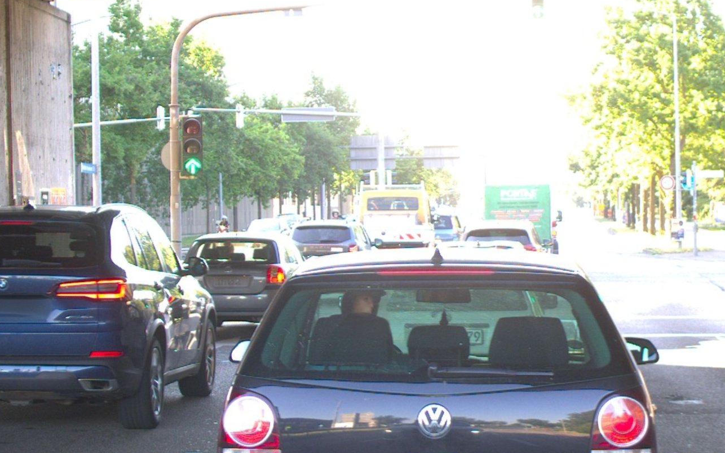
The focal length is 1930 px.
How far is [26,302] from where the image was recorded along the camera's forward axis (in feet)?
45.1

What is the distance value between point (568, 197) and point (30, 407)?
37.8 m

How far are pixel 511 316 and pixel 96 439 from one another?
8.58 meters

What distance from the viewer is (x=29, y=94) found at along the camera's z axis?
88.1 feet

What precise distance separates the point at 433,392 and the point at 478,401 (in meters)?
0.14

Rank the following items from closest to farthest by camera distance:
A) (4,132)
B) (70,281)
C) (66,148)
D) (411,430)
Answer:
(411,430)
(70,281)
(4,132)
(66,148)

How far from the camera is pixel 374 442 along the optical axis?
240 inches

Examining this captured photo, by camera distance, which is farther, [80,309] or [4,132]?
[4,132]

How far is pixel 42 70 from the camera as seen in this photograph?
27540 mm

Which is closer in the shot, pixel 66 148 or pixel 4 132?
pixel 4 132

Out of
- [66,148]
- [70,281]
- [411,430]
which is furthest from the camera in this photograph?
[66,148]

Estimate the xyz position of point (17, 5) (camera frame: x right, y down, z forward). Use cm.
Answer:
(-467, -297, 2624)

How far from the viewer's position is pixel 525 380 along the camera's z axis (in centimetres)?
618

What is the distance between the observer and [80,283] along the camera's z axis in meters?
13.9

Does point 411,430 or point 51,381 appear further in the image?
point 51,381

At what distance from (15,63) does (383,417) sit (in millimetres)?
20837

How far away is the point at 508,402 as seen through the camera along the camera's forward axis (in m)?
6.09

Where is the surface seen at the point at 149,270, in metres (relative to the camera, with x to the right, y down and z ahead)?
(-1.61, 0.33, 14.59)

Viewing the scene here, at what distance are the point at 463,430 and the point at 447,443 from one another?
71mm

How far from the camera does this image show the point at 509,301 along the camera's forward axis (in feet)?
20.7

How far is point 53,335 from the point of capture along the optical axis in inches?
546

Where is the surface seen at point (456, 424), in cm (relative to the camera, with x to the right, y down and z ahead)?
(29, 62, 604)

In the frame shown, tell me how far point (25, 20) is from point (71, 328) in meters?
13.6
